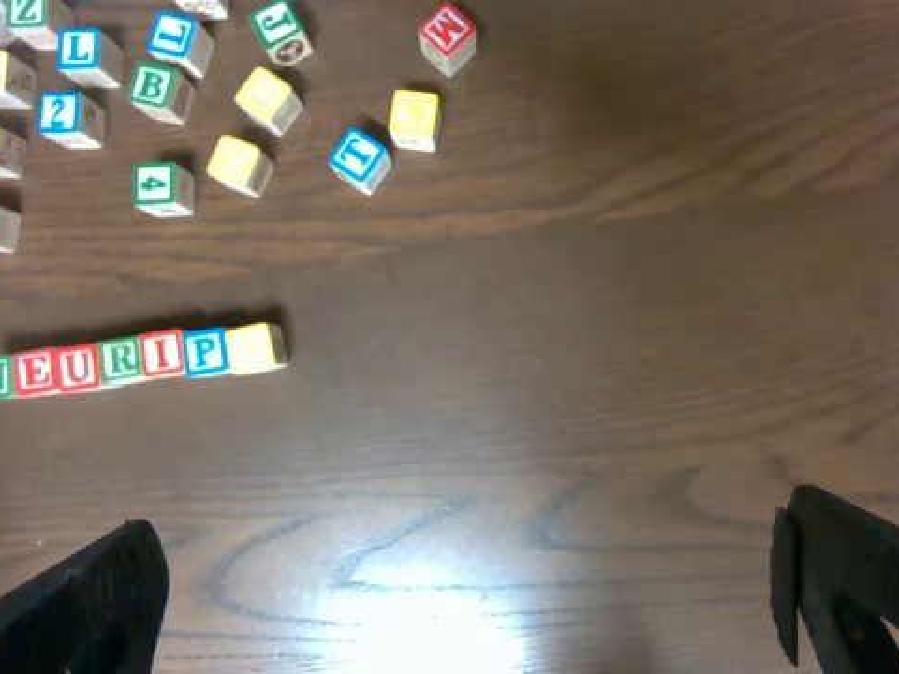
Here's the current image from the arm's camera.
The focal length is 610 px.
Query: Width of the yellow cube @ column 416, row 103 please.
(1) 3.3 cm
(2) 2.1 cm
Result: 1
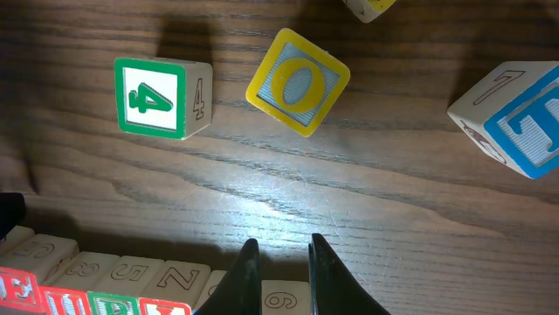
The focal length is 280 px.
Query: Width of the cube @ column 300, row 81 please.
Result: 3.0 cm.
